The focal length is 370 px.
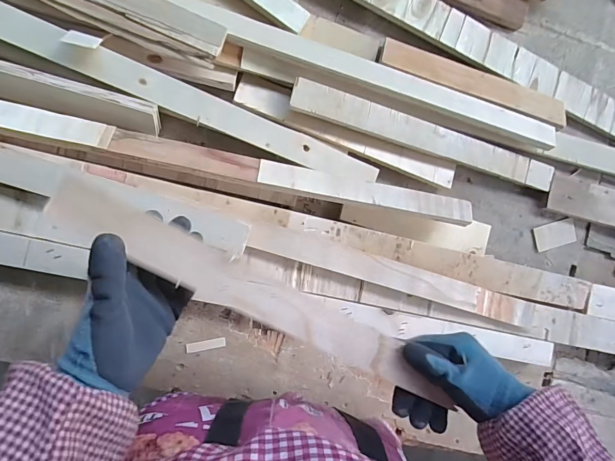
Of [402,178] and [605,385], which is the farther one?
[605,385]

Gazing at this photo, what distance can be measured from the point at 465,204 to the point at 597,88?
307 mm

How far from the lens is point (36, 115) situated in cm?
44.7

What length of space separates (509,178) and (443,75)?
0.597 feet

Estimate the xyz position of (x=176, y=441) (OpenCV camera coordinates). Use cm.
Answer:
(-11.4, 18.3, 32.5)

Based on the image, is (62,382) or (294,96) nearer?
(62,382)

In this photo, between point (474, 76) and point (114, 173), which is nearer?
point (114, 173)

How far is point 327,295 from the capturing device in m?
0.502

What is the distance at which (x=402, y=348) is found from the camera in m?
0.354

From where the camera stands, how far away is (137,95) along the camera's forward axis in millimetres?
456

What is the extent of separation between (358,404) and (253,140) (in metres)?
0.405

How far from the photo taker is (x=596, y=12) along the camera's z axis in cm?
59.2

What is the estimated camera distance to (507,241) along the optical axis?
0.572m

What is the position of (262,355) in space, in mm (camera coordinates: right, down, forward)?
(-63, 176, 524)

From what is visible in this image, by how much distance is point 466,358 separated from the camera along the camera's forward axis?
35.0 centimetres

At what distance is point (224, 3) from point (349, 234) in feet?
1.138

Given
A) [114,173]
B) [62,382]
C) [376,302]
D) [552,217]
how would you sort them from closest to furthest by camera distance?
[62,382] < [114,173] < [376,302] < [552,217]

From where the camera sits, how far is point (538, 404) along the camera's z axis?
315mm

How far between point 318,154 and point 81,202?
0.291 metres

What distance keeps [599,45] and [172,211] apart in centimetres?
69.4

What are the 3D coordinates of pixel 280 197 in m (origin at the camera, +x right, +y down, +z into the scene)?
(-0.037, -0.046, 0.512)

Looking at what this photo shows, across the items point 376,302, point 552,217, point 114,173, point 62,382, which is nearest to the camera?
point 62,382

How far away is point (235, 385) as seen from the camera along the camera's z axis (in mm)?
515
